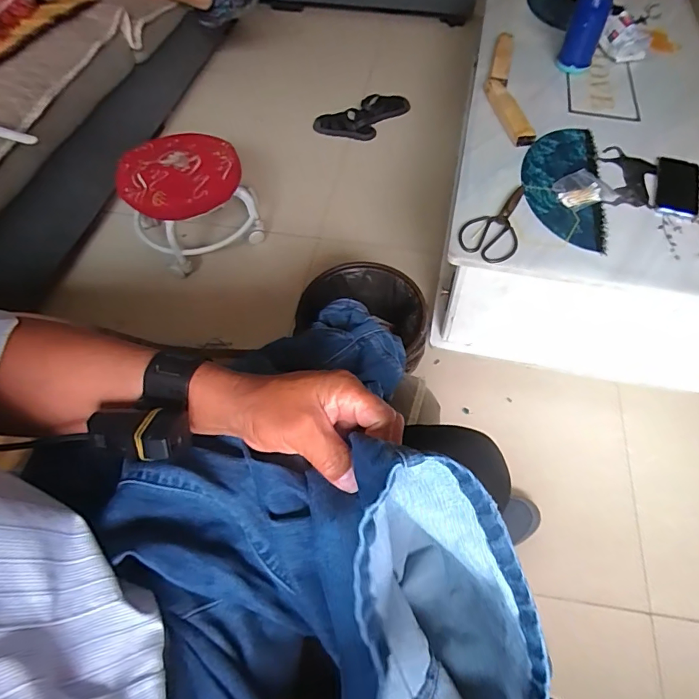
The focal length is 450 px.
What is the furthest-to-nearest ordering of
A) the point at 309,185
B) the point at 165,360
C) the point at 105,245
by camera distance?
the point at 309,185 → the point at 105,245 → the point at 165,360

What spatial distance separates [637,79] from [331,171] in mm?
1030

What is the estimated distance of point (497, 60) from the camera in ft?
3.275

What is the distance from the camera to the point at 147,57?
1359mm

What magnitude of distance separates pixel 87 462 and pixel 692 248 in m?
0.921

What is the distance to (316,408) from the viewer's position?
1.108 ft

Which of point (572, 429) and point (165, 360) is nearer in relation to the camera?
point (165, 360)

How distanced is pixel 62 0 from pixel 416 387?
141.4 centimetres

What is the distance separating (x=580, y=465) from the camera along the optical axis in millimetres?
974

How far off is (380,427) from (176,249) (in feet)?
3.285

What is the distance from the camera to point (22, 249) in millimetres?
1081

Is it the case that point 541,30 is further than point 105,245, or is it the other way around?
point 105,245

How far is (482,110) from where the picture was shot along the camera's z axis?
3.082ft

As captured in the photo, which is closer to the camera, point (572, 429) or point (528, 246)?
point (528, 246)

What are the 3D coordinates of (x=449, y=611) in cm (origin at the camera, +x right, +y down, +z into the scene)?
(8.9, 22.5, 40.0)

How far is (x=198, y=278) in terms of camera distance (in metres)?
1.304

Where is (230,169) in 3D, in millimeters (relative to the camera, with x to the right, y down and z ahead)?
(-284, -443, 1105)

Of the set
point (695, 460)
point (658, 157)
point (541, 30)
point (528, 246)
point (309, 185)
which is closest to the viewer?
point (528, 246)

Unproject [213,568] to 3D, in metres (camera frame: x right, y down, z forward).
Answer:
(-0.096, 0.157, 0.352)

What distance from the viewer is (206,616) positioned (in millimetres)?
369

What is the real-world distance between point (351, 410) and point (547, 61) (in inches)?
43.74

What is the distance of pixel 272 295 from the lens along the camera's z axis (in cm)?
132.9

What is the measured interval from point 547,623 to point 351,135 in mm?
1490
